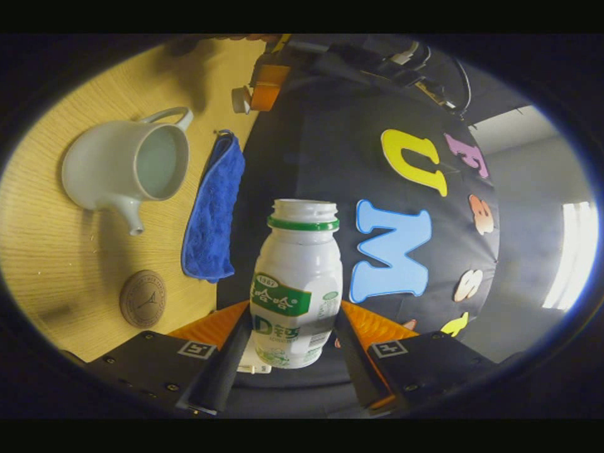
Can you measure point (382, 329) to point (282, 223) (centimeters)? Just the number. 9.6
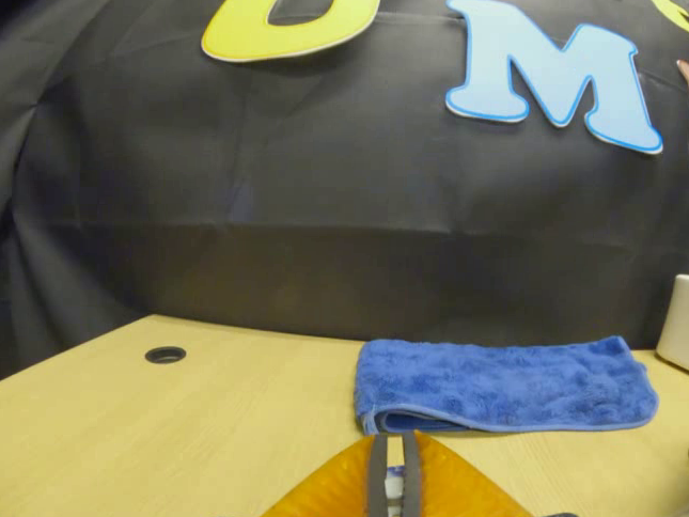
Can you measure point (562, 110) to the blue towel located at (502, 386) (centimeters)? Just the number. 48.4
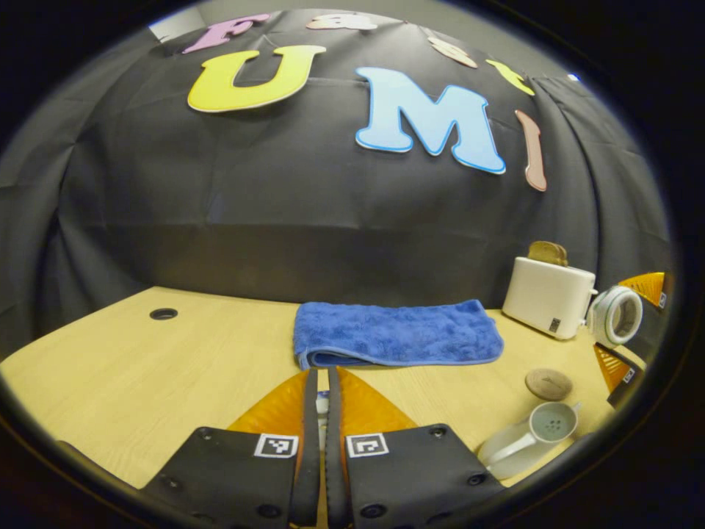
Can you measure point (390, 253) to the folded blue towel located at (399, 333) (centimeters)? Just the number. 22.5
